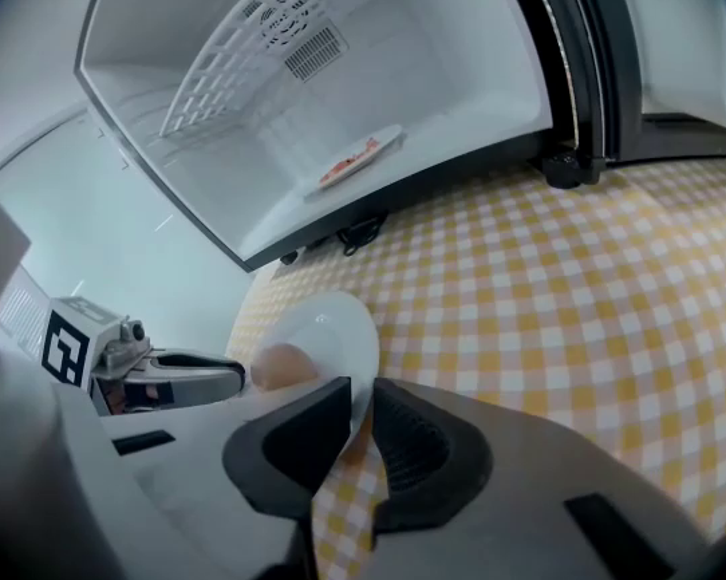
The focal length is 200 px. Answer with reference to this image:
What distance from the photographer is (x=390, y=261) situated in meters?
0.179

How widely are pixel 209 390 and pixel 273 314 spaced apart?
123mm

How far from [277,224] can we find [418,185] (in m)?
0.186

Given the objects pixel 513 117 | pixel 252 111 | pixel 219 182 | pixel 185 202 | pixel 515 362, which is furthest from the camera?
pixel 252 111

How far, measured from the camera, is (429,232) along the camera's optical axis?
0.174 meters

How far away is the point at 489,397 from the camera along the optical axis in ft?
0.258

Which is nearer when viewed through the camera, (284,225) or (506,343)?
(506,343)

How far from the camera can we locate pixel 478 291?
114 millimetres

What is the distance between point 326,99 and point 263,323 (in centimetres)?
36.1

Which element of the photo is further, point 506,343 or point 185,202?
point 185,202

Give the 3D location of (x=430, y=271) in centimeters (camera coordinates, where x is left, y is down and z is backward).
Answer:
(-5.0, -1.4, -14.6)

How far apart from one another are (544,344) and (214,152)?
1.403 feet

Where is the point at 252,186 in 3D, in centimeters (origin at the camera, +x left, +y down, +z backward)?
(18.7, -17.3, -29.2)

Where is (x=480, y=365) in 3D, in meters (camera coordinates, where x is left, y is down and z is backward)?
(-0.058, 0.038, -0.090)

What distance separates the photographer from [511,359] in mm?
83

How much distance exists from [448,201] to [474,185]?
0.034 metres

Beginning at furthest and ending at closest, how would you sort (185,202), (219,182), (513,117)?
(219,182) → (185,202) → (513,117)

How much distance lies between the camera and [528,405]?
67 mm

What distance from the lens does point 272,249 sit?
245 millimetres

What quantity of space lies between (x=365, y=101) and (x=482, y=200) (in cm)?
25.5

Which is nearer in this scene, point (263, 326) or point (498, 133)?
point (498, 133)

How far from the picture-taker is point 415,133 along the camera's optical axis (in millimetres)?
187

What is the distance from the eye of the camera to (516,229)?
0.121 metres
